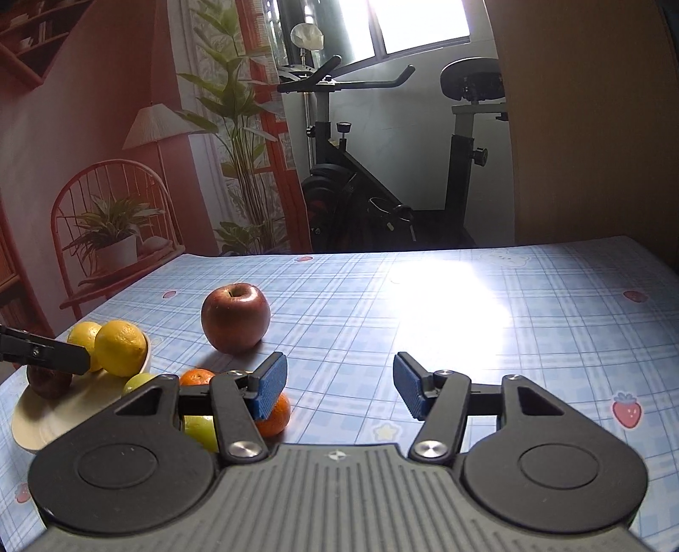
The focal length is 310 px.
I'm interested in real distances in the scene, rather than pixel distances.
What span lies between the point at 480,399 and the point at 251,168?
1125 millimetres

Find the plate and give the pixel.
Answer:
(30, 429)

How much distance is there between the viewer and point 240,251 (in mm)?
1105

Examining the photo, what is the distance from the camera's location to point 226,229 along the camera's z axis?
3.466 feet

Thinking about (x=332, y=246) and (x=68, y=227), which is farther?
(x=332, y=246)

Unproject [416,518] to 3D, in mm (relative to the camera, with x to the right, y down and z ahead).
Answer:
(13, 38, 39)

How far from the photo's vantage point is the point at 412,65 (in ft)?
3.376

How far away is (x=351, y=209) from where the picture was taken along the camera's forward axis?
1209 mm

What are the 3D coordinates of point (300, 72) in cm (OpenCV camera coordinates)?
(-13.5, -82.8, 109.8)

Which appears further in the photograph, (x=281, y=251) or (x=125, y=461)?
(x=281, y=251)

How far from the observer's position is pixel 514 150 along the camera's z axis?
1.441 ft

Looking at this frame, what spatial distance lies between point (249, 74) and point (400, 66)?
1.928 feet

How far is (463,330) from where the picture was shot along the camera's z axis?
0.254m

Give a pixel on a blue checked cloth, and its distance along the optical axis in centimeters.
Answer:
(509, 322), 24.9 centimeters

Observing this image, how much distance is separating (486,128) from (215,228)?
98.4cm

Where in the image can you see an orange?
(273, 414)

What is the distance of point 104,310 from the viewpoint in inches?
17.93

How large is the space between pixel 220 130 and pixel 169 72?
0.283 metres

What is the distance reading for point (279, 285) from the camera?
414mm

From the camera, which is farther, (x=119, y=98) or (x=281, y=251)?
(x=281, y=251)
